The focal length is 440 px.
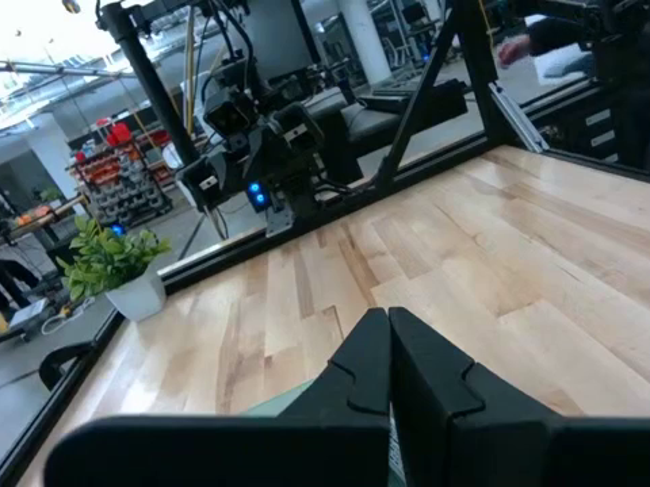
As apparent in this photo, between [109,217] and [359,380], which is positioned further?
[109,217]

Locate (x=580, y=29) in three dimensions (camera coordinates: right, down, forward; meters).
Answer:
(0.444, -0.373, 0.734)

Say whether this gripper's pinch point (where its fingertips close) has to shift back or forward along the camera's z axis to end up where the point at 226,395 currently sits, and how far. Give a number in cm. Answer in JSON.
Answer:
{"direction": "forward", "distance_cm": 32.7}

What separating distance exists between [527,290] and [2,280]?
5051 mm

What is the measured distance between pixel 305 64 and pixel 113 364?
827mm

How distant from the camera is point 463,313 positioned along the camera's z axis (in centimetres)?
39.3

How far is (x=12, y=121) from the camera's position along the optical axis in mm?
4770

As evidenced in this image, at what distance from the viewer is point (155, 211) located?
5.149m

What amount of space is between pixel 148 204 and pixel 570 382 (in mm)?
5329

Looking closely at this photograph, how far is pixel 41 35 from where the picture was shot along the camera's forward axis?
4.605 meters

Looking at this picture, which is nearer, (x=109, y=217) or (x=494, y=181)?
(x=494, y=181)

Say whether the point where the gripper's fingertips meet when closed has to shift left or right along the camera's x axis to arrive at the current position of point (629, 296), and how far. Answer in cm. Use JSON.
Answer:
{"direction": "right", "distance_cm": 21.8}

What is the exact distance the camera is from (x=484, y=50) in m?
0.700

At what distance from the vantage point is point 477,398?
6.1 centimetres

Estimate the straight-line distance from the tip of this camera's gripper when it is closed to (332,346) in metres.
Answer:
0.334

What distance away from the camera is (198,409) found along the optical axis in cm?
43.5

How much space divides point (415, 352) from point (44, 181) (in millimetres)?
5813

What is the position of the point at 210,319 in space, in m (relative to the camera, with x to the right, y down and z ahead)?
(-0.158, 0.107, 0.618)

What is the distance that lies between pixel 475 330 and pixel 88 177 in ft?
17.518

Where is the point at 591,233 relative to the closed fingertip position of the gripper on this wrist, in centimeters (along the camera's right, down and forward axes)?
(24.6, -3.0, 30.7)

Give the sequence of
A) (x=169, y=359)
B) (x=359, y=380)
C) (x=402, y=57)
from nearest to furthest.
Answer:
1. (x=359, y=380)
2. (x=169, y=359)
3. (x=402, y=57)

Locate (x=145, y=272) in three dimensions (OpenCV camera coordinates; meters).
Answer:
(-0.284, 0.046, 0.710)

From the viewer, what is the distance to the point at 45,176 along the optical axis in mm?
4942

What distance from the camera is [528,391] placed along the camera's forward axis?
0.288 metres

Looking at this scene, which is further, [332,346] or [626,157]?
[626,157]

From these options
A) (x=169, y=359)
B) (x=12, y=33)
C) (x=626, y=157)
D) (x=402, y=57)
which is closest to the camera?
(x=169, y=359)

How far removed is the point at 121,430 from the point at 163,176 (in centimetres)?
541.2
